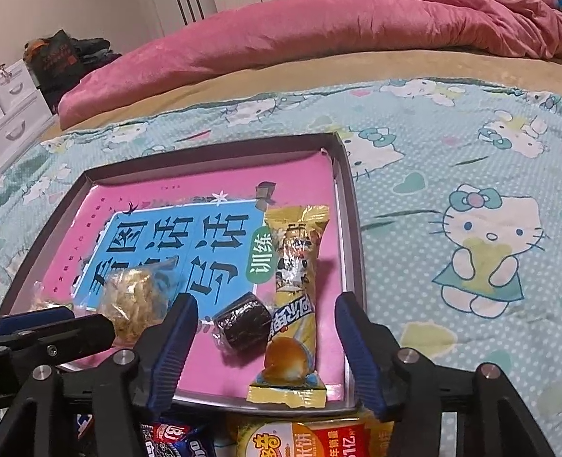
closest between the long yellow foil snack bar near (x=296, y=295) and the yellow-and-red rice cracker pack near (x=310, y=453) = yellow-and-red rice cracker pack
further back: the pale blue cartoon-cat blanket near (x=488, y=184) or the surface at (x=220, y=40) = surface at (x=220, y=40)
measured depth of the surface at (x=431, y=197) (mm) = 214
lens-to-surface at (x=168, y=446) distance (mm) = 112
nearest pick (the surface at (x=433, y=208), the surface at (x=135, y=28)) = surface at (x=433, y=208)
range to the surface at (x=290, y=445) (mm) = 108
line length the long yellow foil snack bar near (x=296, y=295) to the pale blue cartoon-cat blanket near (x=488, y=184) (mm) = 196
